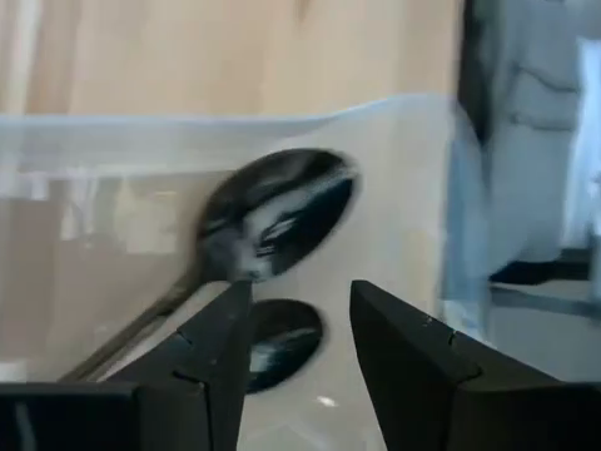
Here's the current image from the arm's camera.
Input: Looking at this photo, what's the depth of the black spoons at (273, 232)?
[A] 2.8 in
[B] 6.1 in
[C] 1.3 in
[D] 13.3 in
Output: B
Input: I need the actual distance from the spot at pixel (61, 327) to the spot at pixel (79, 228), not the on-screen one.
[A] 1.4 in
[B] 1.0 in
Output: A
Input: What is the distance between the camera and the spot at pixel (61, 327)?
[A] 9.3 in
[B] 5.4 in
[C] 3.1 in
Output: B
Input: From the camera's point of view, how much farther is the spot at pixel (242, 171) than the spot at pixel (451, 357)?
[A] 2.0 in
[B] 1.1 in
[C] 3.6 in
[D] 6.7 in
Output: C
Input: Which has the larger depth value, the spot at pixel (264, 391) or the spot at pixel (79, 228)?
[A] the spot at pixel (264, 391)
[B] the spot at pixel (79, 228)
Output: A
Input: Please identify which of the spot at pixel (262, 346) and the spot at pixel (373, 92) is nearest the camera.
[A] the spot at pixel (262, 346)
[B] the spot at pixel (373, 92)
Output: A
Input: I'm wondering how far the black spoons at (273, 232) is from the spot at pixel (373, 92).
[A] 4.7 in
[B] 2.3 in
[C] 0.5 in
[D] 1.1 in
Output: A
